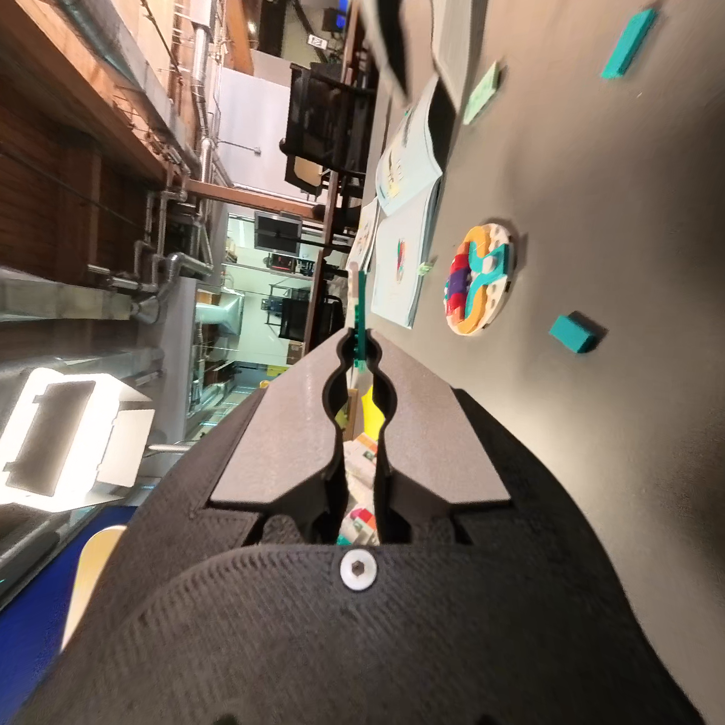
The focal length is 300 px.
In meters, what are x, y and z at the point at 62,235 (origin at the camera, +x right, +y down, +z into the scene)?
(-3.280, -1.385, 3.326)

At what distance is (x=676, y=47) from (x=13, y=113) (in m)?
4.61

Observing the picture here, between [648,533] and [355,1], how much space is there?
3245 millimetres

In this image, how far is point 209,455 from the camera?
0.07 metres

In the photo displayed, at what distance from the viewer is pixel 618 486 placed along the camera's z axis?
0.302 ft

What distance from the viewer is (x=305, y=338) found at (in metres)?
2.35

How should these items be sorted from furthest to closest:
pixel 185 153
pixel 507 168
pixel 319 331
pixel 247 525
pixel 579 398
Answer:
pixel 185 153, pixel 319 331, pixel 507 168, pixel 579 398, pixel 247 525

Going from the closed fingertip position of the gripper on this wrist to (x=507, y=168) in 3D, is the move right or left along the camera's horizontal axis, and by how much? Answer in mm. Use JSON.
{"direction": "right", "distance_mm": 79}

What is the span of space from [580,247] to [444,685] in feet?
0.44

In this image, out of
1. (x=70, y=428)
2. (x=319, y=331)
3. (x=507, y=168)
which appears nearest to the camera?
(x=507, y=168)

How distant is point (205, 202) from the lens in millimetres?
4893

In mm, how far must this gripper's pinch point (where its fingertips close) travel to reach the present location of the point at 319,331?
2915

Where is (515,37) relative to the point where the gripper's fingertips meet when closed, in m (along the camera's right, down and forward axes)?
(0.087, -0.170, 0.021)

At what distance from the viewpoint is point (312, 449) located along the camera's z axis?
7.6 centimetres

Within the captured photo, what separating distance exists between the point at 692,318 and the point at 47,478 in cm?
68.6

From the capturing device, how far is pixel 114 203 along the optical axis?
4018 millimetres

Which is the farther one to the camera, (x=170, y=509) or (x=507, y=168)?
(x=507, y=168)

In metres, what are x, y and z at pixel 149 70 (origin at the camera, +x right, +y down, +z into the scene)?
(-2.202, -3.027, 3.148)

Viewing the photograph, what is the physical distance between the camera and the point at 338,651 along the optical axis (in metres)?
0.04

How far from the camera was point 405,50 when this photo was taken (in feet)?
0.52

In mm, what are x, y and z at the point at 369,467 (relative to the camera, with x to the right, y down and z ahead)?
(7, 94, 273)

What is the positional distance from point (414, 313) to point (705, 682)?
23.7 centimetres

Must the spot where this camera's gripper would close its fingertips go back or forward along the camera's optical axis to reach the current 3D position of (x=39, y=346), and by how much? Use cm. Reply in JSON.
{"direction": "forward", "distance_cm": 290.4}

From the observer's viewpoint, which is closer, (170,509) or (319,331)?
(170,509)

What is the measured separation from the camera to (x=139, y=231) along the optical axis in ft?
14.56

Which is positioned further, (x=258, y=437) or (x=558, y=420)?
(x=558, y=420)

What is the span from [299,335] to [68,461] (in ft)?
9.66
